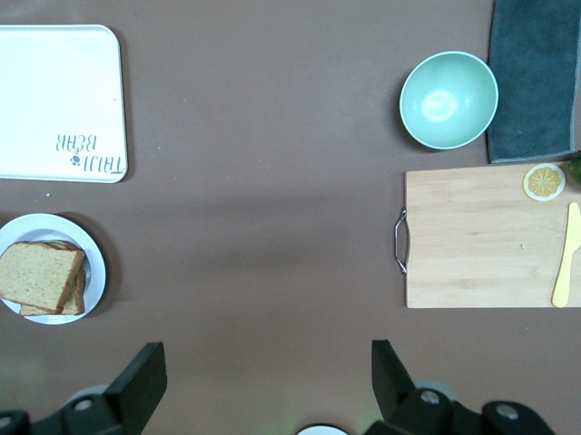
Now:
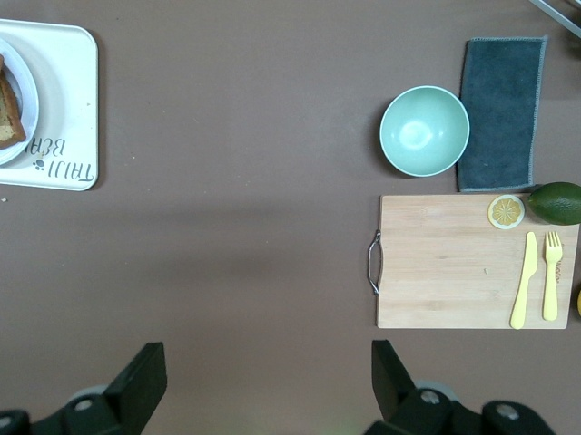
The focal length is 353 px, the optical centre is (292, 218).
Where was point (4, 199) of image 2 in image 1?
[48, 194]
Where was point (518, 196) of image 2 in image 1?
[558, 164]
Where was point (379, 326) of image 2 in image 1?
[409, 306]
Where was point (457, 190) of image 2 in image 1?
[488, 162]
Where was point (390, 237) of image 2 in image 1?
[417, 215]
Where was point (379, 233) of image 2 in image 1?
[404, 211]
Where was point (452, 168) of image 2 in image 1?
[481, 138]
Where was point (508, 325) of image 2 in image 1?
[550, 303]
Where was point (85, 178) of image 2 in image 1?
[117, 170]
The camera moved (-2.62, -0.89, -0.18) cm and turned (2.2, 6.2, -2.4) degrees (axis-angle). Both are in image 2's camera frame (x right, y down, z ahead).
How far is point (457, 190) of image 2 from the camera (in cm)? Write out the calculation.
In image 1: (488, 162)
Lens distortion: small
Corrected for the turn = (488, 162) rotated by (-2.2, -6.2, 2.4) degrees = (442, 185)
Disparity in x = 442 - 457 = -15 px
Pixels from centre = 442 - 292 = 150 px
Depth = (focal length * move right - pixels from centre * move ahead) / disparity = (353 * (-2.62) - 150 * (-0.18)) / (-15) = (-924.86 - (-27)) / (-15) = -897.86 / (-15) = 59.9 cm
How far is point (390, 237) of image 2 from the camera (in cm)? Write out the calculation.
In image 1: (417, 215)
Lens distortion: small
Corrected for the turn = (417, 215) rotated by (-2.2, -6.2, 2.4) degrees = (375, 233)
Disparity in x = 375 - 390 = -15 px
Pixels from centre = 375 - 292 = 83 px
Depth = (focal length * move right - pixels from centre * move ahead) / disparity = (353 * (-2.62) - 83 * (-0.18)) / (-15) = (-924.86 - (-14.94)) / (-15) = -909.92 / (-15) = 60.7 cm
